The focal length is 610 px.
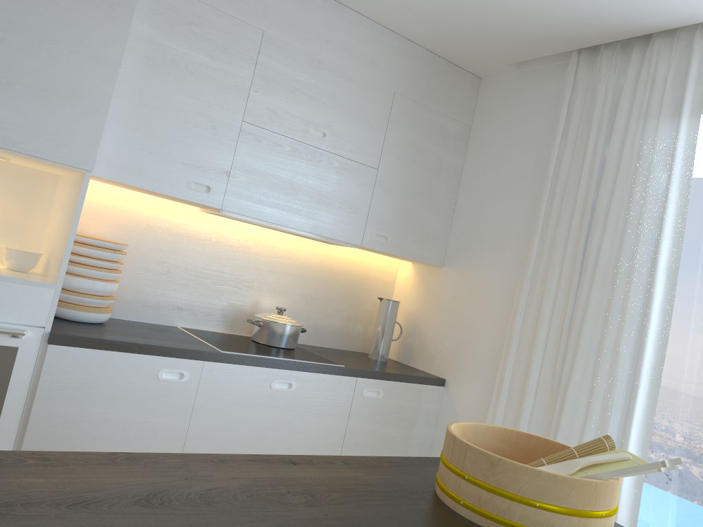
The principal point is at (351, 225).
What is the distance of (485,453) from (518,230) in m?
2.06

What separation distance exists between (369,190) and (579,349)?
1.29m

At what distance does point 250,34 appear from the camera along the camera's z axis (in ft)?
9.10

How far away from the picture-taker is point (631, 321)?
246 centimetres

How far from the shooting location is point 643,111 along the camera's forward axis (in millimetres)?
2646

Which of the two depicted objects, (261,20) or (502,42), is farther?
(502,42)

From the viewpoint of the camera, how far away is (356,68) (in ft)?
10.2

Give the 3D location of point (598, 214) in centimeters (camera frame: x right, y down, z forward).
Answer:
(109, -5, 268)

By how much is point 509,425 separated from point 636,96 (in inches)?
62.8

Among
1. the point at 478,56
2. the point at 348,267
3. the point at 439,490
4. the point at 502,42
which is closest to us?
the point at 439,490

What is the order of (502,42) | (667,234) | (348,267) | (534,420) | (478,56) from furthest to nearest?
1. (348,267)
2. (478,56)
3. (502,42)
4. (534,420)
5. (667,234)

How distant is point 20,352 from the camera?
2144mm

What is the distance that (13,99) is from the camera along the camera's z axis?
2.08m

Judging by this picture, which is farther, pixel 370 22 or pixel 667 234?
pixel 370 22

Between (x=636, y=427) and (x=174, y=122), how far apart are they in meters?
2.24

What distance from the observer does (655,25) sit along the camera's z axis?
260cm

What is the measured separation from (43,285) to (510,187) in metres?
2.27

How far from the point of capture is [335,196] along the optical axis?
10.1ft

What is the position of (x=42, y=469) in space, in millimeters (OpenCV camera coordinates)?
(-510, 404, 1004)

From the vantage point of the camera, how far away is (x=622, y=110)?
2728 millimetres

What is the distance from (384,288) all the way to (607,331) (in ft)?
5.03

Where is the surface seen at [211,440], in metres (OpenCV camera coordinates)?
(-0.59, 0.91, 2.55)

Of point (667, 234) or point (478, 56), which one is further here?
point (478, 56)
